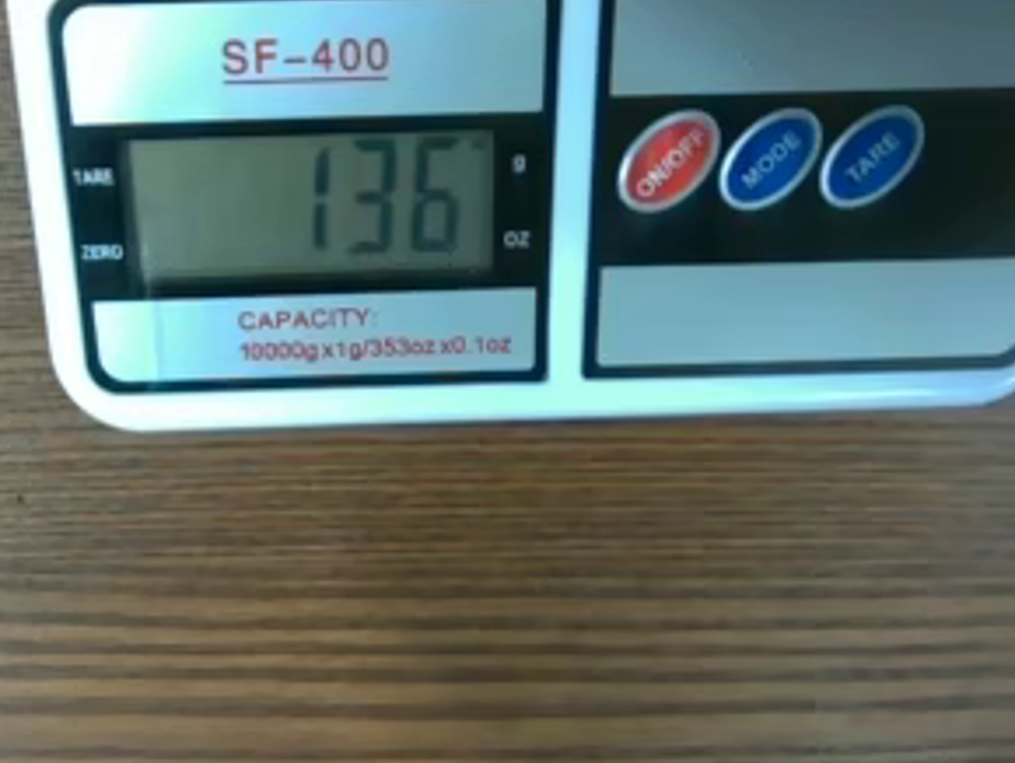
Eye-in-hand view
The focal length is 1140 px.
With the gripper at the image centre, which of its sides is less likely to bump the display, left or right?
right
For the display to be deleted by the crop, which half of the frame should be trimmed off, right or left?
left
